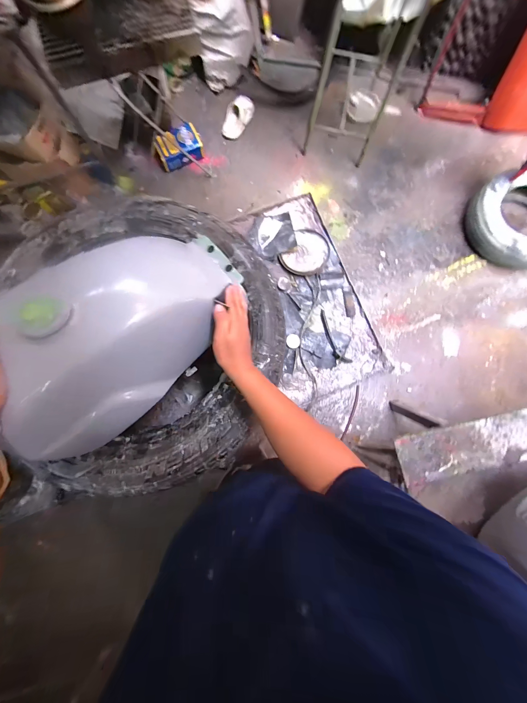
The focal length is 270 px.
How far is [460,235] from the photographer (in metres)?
1.637

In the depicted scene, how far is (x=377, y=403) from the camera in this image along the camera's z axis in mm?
1442

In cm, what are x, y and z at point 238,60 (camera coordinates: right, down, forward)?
(-14.8, -170.8, 158.9)

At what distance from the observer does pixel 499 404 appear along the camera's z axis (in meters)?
1.418

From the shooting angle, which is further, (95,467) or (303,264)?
(303,264)

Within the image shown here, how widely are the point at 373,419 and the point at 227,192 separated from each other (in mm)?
1532

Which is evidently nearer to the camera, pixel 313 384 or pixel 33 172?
pixel 313 384

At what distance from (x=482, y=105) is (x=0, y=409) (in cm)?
264.5

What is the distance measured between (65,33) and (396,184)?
1.618 metres

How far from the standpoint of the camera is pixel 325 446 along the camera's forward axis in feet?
1.330

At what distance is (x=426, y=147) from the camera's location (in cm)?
171.8

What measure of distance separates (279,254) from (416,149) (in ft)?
5.492

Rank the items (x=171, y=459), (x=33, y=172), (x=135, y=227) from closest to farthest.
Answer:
(x=171, y=459) < (x=135, y=227) < (x=33, y=172)

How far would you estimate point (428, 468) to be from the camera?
97.9cm

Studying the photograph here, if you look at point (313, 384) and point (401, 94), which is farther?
point (401, 94)

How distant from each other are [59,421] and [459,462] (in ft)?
3.974

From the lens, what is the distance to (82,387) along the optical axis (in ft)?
1.410

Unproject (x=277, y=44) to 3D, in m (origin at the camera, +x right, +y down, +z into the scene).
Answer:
(0.091, -1.970, 1.739)

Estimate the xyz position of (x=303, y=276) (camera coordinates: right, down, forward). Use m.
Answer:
(0.122, -0.230, 0.825)

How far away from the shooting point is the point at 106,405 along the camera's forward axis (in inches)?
18.53

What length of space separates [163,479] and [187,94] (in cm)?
222.5

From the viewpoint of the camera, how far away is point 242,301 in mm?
524

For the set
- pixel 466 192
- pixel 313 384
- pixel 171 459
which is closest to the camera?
pixel 171 459
